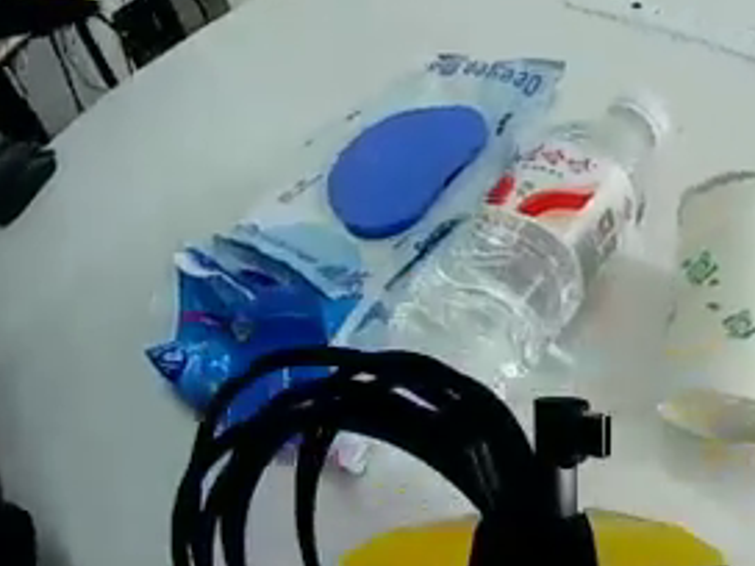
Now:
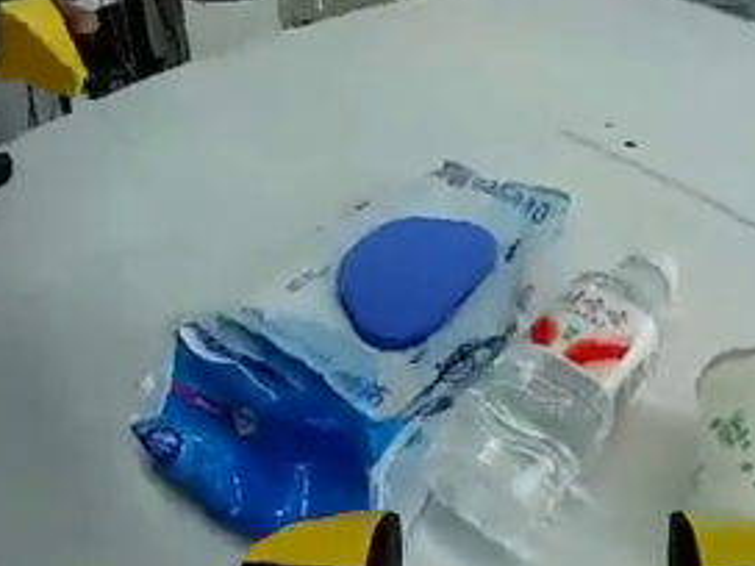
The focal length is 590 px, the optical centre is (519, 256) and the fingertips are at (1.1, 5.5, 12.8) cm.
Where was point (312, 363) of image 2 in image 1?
[298, 264]
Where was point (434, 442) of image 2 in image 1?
[393, 315]
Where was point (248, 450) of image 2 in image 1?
[244, 354]
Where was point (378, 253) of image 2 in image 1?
[367, 152]
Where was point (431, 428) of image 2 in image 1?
[392, 302]
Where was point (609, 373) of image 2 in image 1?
[568, 224]
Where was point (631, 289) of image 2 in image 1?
[608, 138]
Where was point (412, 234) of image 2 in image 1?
[401, 127]
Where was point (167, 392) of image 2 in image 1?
[177, 317]
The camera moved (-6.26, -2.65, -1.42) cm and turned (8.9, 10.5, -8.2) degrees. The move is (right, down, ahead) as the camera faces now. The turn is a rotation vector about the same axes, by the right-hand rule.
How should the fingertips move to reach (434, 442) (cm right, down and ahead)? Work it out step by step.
Same point in image 1: (393, 315)
Lens distortion: small
Corrected for the turn = (393, 315) rotated by (-8.9, -10.5, 8.2) degrees = (254, 388)
Parallax in x = 254 - 434 = -180 px
Pixels from centre = 254 - 519 = -265 px
Depth = (focal length * move right - pixels from centre * move ahead) / parallax = (590 * (-6.26) - (-265) * (-1.42)) / (-180) = (-3693.4 - 376.3) / (-180) = -4069.7 / (-180) = 22.6 cm
Right of the camera ~ -3.4 cm
Down from the camera ~ 7.5 cm
From the fingertips = (right, down, depth) - fingertips = (-3.4, 7.5, 22.6) - (1.1, 5.5, 12.8) = (-4.5, 2.0, 9.8) cm
Would closing now pinch that exact spot? no
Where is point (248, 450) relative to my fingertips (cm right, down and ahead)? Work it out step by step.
Same point in image 1: (244, 354)
Lens distortion: large, but it mostly cancels out here
Corrected for the turn = (244, 354) rotated by (-8.9, -10.5, 8.2) degrees = (64, 413)
Parallax in x = 64 - 248 = -184 px
Pixels from centre = 64 - 519 = -455 px
Depth = (focal length * move right - pixels from centre * move ahead) / parallax = (590 * (-6.26) - (-455) * (-1.42)) / (-184) = (-3693.4 - 646.1) / (-184) = -4339.5 / (-184) = 23.6 cm
Right of the camera ~ -12.3 cm
Down from the camera ~ 8.8 cm
From the fingertips = (right, down, depth) - fingertips = (-12.3, 8.8, 23.6) - (1.1, 5.5, 12.8) = (-13.4, 3.3, 10.8) cm
Would closing now pinch that exact spot? no
